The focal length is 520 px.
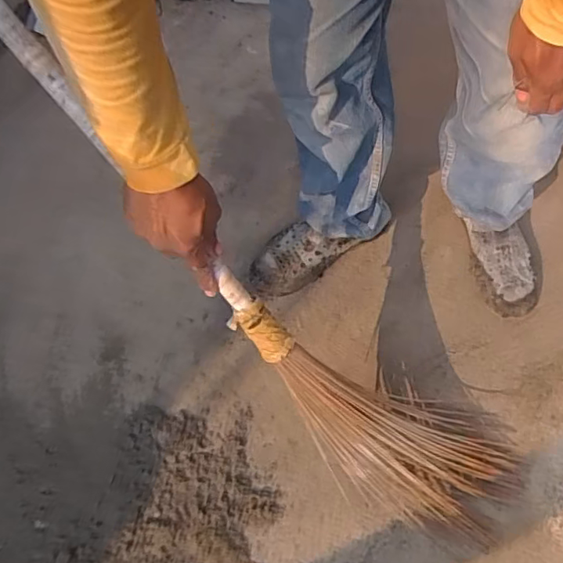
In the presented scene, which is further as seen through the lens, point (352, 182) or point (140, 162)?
point (352, 182)

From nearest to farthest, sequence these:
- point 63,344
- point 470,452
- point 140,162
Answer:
point 140,162 → point 470,452 → point 63,344

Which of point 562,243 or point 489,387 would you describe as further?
point 562,243

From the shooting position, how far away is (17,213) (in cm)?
108.6

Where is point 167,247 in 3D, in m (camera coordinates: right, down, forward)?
(-0.116, -0.038, 0.564)

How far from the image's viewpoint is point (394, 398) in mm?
852

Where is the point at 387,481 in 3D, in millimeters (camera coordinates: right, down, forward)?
(147, 265, 727)

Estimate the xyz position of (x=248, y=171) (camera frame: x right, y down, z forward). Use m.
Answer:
(-0.065, -0.231, 1.086)

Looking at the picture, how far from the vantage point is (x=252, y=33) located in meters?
1.259

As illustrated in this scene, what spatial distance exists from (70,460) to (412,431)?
20.36 inches

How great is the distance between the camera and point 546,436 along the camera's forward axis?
79.9 cm

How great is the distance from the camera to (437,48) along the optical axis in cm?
128.9

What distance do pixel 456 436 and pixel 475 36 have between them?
54.8 cm

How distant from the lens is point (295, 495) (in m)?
0.810

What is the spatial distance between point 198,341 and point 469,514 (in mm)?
494

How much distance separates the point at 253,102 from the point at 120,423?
0.697 meters

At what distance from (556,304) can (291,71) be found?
0.637 metres

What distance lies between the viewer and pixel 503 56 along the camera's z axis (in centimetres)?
51.4

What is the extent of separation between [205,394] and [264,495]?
0.180 m

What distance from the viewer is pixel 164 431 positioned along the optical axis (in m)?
0.862

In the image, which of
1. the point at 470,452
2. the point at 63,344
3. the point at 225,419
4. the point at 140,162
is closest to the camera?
the point at 140,162

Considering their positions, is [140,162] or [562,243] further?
[562,243]

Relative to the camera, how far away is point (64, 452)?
880mm
